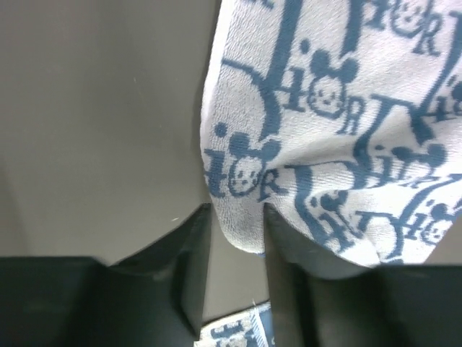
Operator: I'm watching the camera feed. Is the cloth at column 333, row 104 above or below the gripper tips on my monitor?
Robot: Above.
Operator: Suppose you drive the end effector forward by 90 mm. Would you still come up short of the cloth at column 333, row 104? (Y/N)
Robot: N.
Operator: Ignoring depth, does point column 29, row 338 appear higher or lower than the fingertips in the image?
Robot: Lower.
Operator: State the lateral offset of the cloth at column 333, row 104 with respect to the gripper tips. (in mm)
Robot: Right 58 mm.
